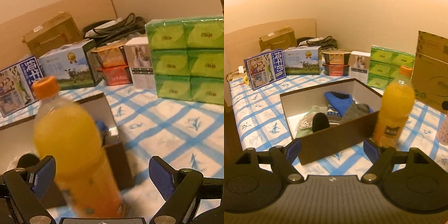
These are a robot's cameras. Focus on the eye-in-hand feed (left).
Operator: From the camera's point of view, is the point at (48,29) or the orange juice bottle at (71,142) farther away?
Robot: Probably the point at (48,29).
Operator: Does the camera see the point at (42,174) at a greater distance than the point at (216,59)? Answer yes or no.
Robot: no
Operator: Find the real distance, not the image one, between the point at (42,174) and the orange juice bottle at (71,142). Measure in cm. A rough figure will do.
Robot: Approximately 14 centimeters.
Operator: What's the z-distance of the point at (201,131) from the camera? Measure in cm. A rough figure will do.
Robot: The point at (201,131) sits about 49 centimeters away.
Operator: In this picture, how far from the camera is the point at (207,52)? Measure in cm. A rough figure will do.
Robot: It's about 52 centimeters away.
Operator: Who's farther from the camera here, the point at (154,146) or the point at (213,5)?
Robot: Probably the point at (213,5).
